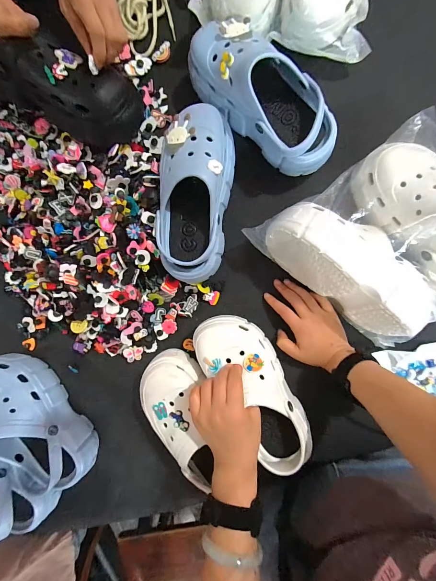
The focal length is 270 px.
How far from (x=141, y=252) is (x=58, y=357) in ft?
0.878

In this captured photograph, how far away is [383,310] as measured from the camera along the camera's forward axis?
1.193ft

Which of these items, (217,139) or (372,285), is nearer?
(372,285)

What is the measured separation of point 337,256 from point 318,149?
0.170m

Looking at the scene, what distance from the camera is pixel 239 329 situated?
0.415 m

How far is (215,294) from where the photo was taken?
0.469 meters

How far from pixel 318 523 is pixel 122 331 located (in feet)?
1.265

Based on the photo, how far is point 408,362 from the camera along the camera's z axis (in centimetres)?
44.4

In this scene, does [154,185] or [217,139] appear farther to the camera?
[154,185]

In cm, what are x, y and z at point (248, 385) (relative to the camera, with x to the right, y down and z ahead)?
(4.2, 13.3, 37.7)

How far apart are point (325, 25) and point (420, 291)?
1.323ft

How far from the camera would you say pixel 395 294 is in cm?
36.3

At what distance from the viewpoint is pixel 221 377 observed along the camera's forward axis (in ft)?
1.155

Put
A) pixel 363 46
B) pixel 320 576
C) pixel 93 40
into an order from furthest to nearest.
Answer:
pixel 363 46, pixel 93 40, pixel 320 576

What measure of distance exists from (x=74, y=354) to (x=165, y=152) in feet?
1.275

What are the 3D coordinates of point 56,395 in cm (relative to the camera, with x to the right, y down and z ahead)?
(-28.7, 18.8, 47.8)

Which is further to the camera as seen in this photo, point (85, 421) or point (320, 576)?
point (85, 421)

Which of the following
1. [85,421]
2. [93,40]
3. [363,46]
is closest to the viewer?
[93,40]

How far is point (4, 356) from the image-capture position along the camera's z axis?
0.481 metres

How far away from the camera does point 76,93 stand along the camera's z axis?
1.247 feet

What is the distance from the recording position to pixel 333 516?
323 millimetres

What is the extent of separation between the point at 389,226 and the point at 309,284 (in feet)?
0.458

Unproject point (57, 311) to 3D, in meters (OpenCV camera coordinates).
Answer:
(-0.266, 0.035, 0.443)
